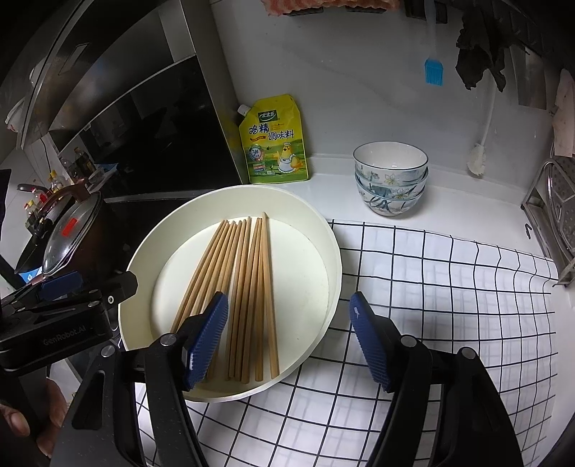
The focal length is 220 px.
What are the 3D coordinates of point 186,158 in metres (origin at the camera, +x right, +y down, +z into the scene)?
(-0.213, -0.181, 0.402)

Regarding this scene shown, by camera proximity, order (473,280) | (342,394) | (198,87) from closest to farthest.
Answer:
(342,394) → (473,280) → (198,87)

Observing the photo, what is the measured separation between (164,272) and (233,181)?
0.225m

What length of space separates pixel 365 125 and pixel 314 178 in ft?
0.497

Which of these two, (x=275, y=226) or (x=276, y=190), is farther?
(x=275, y=226)

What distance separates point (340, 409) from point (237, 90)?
52.6 cm

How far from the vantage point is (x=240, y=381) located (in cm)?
20.2

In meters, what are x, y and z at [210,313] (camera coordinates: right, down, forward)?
(-0.037, 0.033, 0.097)

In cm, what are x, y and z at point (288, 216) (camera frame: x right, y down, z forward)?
(0.0, -4.1, 31.9)

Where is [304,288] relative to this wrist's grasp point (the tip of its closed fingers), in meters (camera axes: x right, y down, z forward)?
(0.018, 0.016, 0.137)

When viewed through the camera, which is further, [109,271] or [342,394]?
[109,271]

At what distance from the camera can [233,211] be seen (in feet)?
1.141

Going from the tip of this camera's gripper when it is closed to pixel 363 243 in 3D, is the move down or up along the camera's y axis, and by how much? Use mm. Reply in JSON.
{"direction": "up", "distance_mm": 38}

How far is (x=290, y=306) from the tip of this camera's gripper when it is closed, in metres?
0.130

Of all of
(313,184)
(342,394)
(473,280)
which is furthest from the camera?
(313,184)

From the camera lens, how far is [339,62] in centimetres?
26.5

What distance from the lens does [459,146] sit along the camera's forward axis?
298 millimetres

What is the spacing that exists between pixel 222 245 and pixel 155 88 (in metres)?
0.328

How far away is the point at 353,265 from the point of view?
0.297 meters

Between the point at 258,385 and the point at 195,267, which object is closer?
the point at 258,385

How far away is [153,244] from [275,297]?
209mm

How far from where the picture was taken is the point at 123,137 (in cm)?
38.5

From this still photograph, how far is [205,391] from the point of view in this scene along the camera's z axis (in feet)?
0.624

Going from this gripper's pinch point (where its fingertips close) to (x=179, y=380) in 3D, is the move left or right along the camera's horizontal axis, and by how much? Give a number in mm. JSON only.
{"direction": "left", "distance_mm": 40}

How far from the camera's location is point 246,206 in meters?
0.340

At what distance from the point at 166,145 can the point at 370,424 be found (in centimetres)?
57.7

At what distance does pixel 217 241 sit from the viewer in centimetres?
33.2
